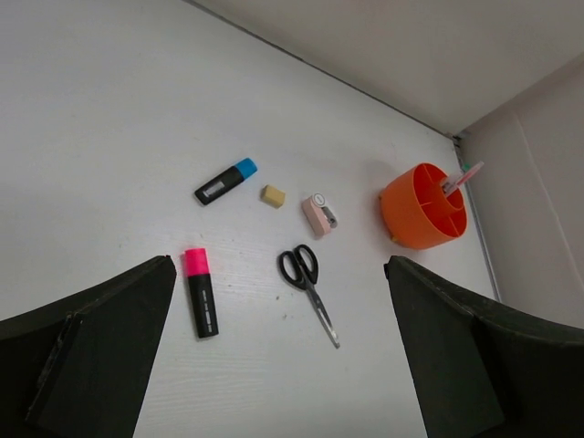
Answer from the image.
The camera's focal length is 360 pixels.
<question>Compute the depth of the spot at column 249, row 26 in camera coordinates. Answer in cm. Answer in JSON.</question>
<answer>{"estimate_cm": 67.5}</answer>
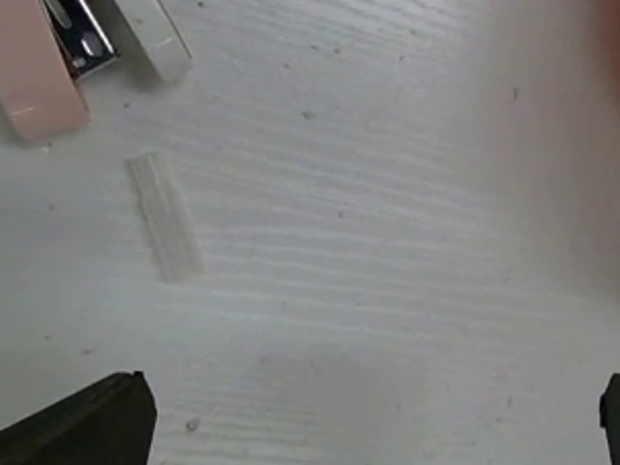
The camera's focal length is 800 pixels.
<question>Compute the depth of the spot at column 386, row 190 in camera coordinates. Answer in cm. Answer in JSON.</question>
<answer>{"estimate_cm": 22.1}</answer>
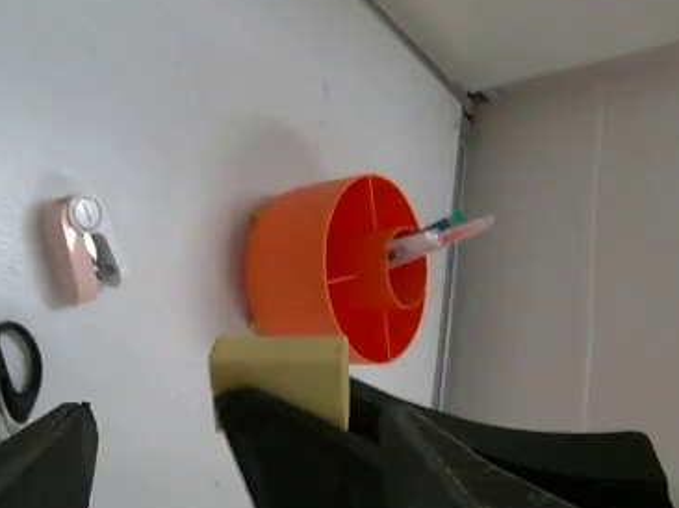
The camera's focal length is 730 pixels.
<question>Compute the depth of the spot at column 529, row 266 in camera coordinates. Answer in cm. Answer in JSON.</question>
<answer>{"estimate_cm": 89.8}</answer>
